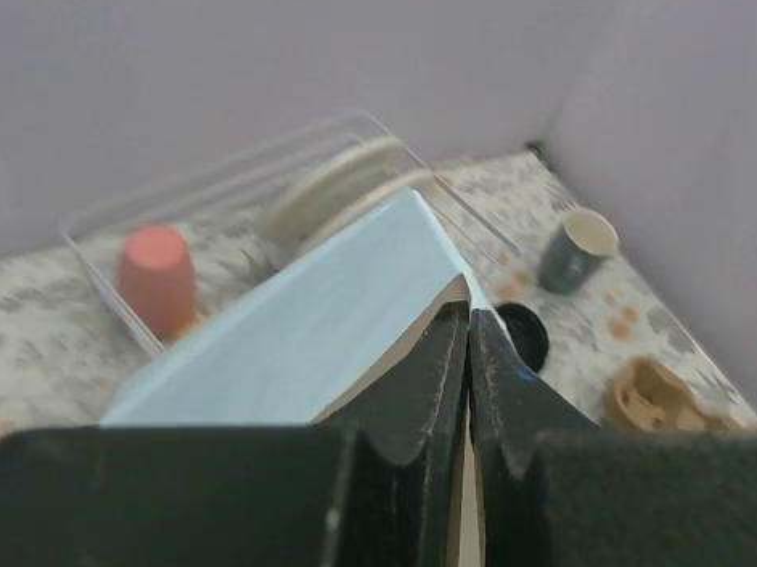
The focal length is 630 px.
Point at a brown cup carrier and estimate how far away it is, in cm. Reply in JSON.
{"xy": [648, 397], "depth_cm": 80.9}
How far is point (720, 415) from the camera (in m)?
0.851
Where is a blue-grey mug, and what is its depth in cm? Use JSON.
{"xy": [584, 241], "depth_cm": 84.5}
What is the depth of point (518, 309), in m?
0.763
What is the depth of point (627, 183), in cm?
104.1
